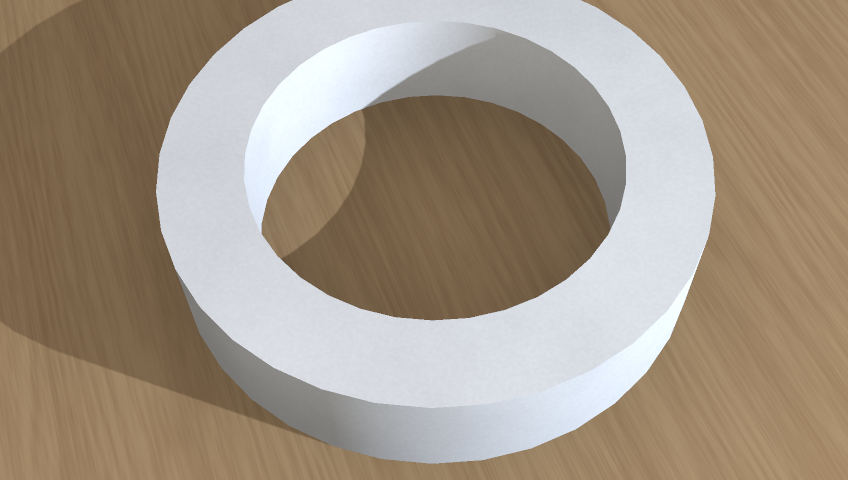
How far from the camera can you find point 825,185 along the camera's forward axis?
0.773ft

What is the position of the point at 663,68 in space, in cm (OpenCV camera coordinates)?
(5.1, -3.6, 22.3)

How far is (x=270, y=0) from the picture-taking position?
10.69 inches

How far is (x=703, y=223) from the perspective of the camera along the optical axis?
0.201 m

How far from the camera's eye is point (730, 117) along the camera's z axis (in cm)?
24.7

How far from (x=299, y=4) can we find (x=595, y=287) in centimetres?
9.5

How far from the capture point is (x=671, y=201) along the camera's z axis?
0.204 meters

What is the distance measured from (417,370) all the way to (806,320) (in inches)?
3.38

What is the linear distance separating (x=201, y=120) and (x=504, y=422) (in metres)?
0.088

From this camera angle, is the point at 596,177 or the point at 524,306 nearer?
the point at 524,306

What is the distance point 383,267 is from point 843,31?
13.2cm

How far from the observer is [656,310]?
0.190 meters

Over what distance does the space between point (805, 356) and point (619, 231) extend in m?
0.048

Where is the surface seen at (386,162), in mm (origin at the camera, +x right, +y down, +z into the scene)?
(-9, -18, 241)

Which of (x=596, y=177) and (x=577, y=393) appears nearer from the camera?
(x=577, y=393)

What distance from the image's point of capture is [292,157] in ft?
0.794

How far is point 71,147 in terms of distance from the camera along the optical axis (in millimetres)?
244

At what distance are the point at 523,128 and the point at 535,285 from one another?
43 mm

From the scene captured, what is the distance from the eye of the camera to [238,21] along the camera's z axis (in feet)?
0.877

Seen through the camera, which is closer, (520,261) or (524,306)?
(524,306)

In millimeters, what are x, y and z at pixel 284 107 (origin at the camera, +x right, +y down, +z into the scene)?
(-30, -29, 229)
